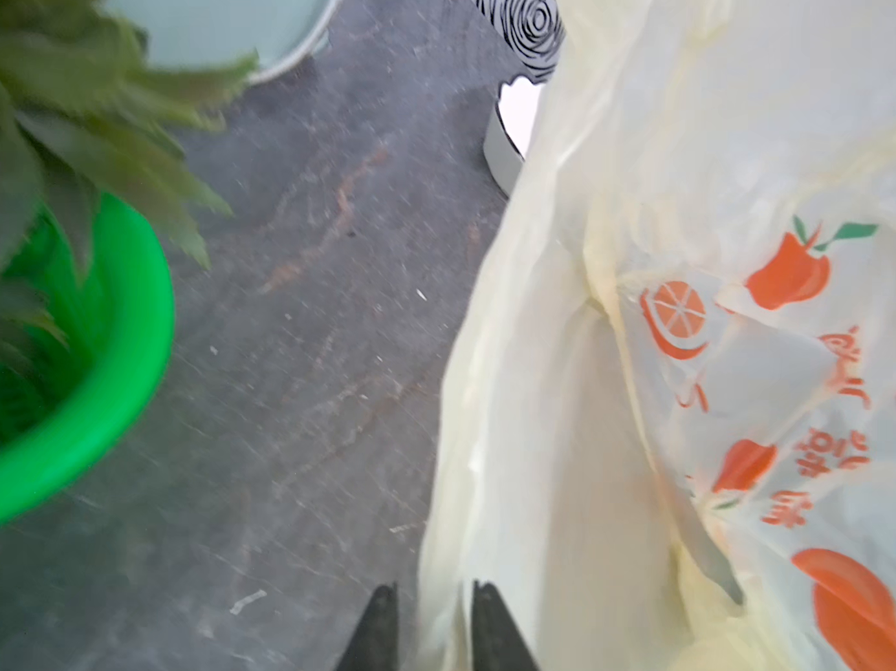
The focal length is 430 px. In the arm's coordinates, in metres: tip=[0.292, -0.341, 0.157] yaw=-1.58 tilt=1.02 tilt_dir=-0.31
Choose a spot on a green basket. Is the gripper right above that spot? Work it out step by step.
Green basket: at (21, 456)
Where the gripper would land: (301, 599)
Gap right in the picture ~ -0.098 m
Gap up in the picture ~ 0.032 m
Picture right, in the arm's axes = (cos(yaw), sin(yaw)) = (cos(-1.58), sin(-1.58)) = (-0.009, -1.000)
Picture up, in the arm's axes = (-sin(yaw), cos(yaw)) = (1.000, -0.009)
Move = gap right * picture right + gap up * picture up = -0.098 * (-0.009, -1.000) + 0.032 * (1.000, -0.009) = (0.033, 0.098) m
Target = tip + move = (0.292, -0.341) + (0.033, 0.098) = (0.325, -0.243) m
Length of the move = sqrt(0.033**2 + 0.098**2) = 0.103 m
Lined up (within 0.02 m)? 0.103 >= 0.02, so no
